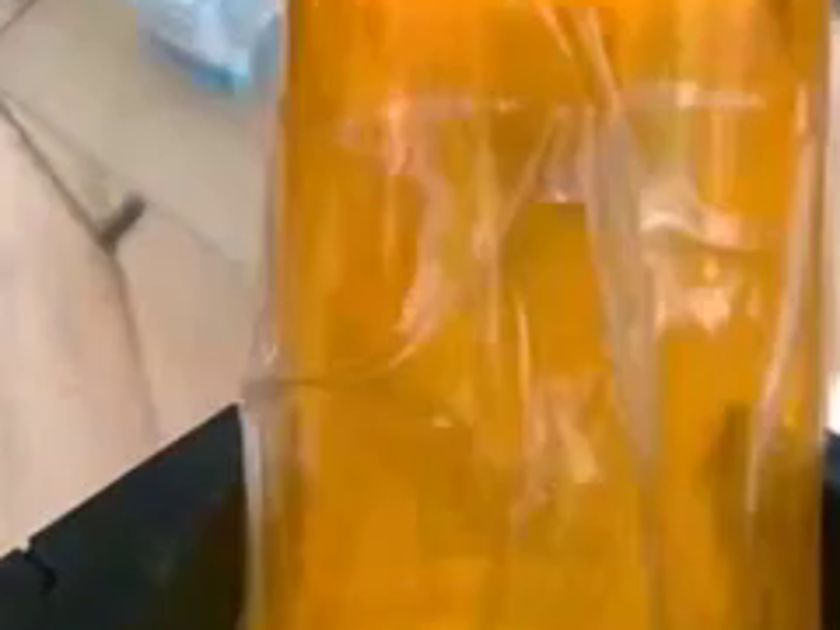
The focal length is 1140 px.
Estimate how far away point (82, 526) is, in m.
0.077
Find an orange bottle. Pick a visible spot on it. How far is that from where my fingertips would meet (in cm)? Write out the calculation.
Where the fingertips would meet: pixel (517, 444), depth ≈ 10.9 cm
Orange bottle: pixel (554, 313), depth ≈ 7.9 cm
Ahead = object depth - fingertip depth = 7.9 - 10.9 = -3.0 cm
Right of the fingertips ≈ 0.0 cm
Down from the fingertips ≈ -1.4 cm
Total distance = √(ahead² + right² + down²) = √((-3.0)² + 0.0² + (-1.4)²) = 3.3 cm
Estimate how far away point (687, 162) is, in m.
0.081
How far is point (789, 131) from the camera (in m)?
0.085
